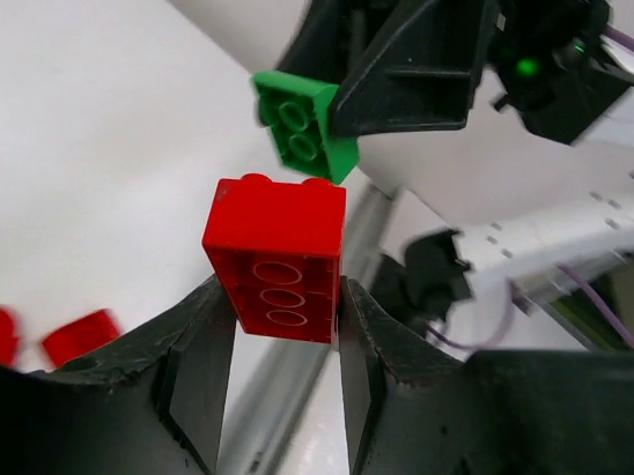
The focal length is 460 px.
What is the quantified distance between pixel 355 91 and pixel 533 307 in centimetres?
78.6

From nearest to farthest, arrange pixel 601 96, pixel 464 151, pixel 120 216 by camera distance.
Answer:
1. pixel 601 96
2. pixel 120 216
3. pixel 464 151

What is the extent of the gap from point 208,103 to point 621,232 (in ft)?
1.76

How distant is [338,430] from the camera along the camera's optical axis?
0.47 meters

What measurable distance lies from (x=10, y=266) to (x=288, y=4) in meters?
0.57

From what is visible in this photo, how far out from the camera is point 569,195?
0.73m

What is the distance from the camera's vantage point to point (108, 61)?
23.06 inches

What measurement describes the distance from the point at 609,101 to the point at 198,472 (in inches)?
12.82

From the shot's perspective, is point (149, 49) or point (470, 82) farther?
point (149, 49)

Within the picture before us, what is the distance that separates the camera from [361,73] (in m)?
0.17

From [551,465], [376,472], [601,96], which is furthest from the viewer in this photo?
[601,96]

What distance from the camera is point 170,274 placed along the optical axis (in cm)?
46.6

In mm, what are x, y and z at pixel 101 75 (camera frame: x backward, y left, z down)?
(-565, 274, -206)

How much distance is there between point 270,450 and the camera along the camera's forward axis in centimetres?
43.3

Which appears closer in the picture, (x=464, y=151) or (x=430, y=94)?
(x=430, y=94)

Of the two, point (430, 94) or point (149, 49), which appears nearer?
point (430, 94)

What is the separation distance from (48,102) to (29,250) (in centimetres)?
19.6

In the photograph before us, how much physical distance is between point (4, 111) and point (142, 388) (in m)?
0.52

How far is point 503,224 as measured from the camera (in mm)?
506

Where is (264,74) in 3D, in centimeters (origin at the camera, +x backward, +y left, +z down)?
(-17.3, 2.0, -6.3)

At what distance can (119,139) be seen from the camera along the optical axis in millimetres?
526

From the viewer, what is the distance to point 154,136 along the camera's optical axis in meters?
0.56

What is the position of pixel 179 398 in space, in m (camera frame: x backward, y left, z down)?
(-0.084, 0.025, 0.030)
